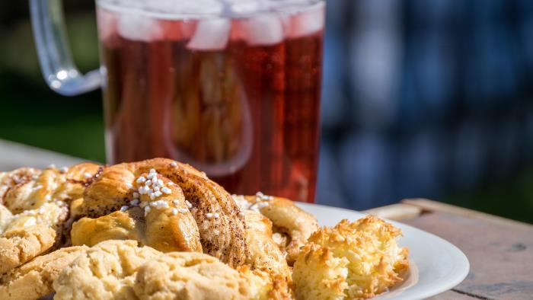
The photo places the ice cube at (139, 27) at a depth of 69.7 centimetres.
